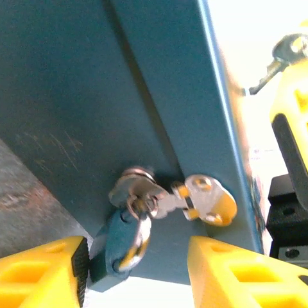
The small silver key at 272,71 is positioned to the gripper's right.
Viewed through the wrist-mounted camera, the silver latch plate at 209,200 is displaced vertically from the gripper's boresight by 2.8 cm up.
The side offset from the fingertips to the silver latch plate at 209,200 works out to 2.1 cm right.
